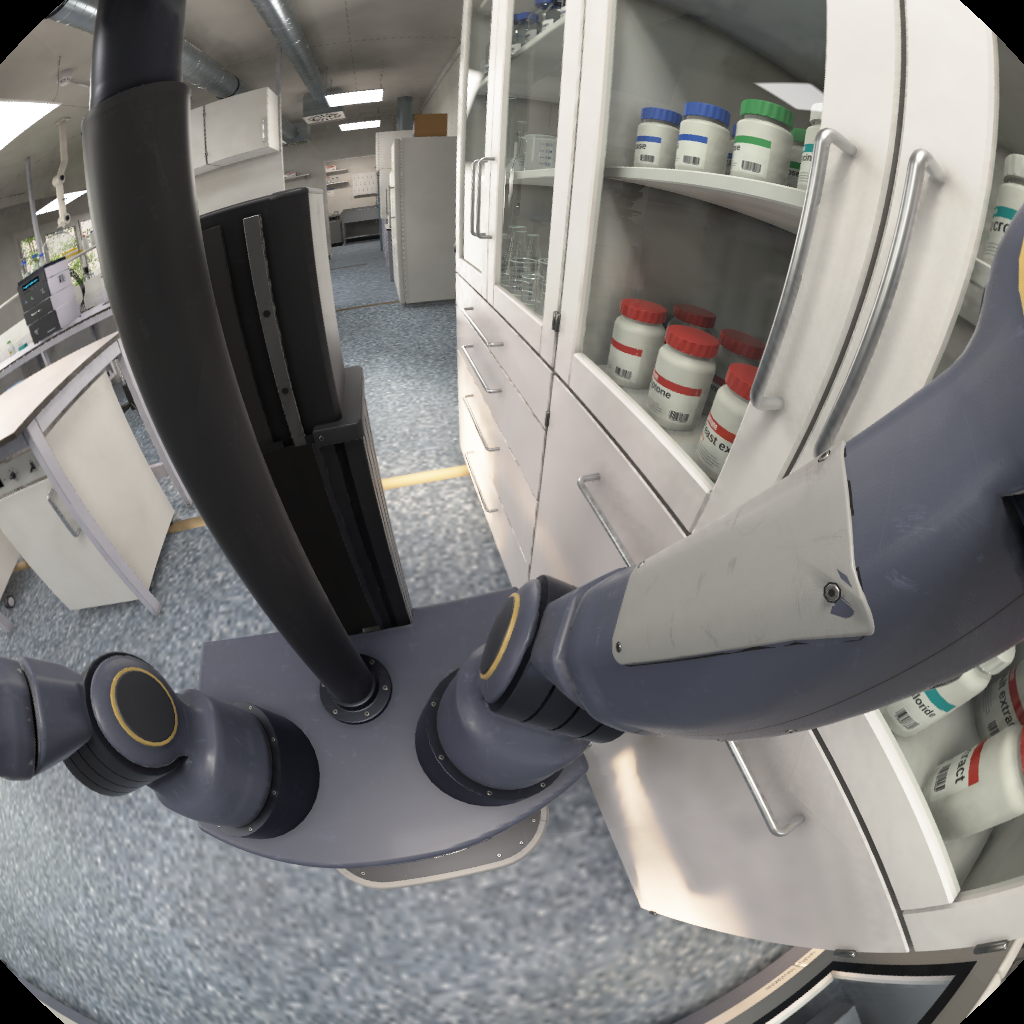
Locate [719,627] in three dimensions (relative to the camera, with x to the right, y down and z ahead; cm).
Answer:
(5.3, 3.0, 9.3)

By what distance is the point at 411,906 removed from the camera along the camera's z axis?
25.08 inches

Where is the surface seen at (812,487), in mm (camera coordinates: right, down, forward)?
(69, -6, 77)

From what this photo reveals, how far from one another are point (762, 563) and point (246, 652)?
0.566 meters

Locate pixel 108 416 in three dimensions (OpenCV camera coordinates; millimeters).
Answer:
(-1518, -359, 977)

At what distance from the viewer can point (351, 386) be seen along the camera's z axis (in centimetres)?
33.5

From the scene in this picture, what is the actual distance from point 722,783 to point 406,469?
166.9 cm

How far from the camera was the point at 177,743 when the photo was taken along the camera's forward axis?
0.218 metres

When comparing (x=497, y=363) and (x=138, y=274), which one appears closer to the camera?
(x=138, y=274)

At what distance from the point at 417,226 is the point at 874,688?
4.150 meters

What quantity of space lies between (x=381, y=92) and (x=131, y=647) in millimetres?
5308

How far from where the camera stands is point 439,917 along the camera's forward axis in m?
0.623

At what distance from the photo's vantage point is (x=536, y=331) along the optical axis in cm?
69.5

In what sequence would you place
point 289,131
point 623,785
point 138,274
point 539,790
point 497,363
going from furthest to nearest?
point 289,131
point 497,363
point 623,785
point 539,790
point 138,274

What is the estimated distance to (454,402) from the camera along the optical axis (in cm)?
222.3

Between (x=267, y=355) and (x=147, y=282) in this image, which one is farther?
(x=267, y=355)

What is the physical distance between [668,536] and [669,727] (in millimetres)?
335

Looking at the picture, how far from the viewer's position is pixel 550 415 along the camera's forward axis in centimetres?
71.5

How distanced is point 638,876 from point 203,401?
1.050 metres

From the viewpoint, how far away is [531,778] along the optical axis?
0.304 m

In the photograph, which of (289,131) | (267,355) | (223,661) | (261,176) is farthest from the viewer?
(289,131)

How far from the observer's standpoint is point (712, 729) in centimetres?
11.3

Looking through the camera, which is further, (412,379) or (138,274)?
(412,379)
